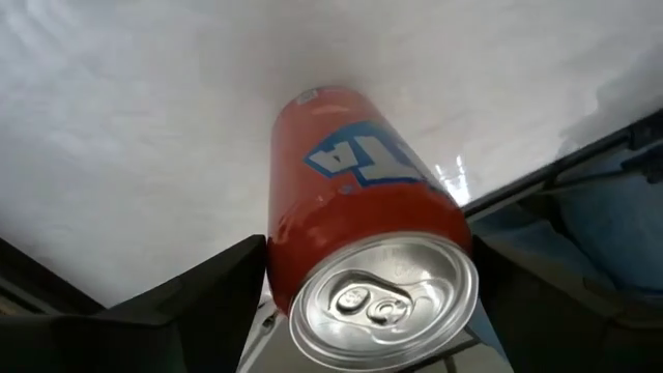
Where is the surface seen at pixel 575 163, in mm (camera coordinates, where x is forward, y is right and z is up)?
(240, 174, 20)

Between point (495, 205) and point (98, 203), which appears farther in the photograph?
point (495, 205)

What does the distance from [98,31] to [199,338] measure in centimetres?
16.1

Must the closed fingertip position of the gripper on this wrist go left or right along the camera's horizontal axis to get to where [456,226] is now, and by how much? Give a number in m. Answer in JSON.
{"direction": "right", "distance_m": 0.023}

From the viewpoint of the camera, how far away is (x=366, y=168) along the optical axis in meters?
0.096

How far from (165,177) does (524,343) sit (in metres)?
0.196

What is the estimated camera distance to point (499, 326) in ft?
0.289

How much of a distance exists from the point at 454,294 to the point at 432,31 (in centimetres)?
14.4

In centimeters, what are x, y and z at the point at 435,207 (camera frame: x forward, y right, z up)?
(8.8, 2.6, -0.5)

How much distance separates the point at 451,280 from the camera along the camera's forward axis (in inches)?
3.61

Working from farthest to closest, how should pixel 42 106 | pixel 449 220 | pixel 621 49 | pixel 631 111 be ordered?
pixel 631 111 > pixel 621 49 > pixel 42 106 > pixel 449 220

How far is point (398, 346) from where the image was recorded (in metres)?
0.099

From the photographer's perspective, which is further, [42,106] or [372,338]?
[42,106]

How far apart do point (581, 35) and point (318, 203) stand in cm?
20.1

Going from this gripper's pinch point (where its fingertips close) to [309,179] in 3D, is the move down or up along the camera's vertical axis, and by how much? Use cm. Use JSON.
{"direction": "up", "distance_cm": 2.2}

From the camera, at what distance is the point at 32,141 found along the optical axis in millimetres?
179

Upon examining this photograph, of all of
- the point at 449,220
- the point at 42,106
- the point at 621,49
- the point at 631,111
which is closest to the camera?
the point at 449,220

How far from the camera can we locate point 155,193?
0.675 feet

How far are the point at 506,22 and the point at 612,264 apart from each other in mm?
431

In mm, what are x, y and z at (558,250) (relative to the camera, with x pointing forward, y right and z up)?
(422, 285, -76)

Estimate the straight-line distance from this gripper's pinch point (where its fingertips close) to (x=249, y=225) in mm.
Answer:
138

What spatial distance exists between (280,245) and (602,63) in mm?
229

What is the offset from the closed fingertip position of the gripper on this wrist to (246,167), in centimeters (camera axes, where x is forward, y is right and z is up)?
(9.6, -6.4, 3.3)

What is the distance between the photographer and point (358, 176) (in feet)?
0.304

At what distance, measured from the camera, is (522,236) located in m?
0.406

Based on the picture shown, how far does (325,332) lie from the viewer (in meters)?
0.092

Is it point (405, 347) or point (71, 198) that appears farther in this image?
point (71, 198)
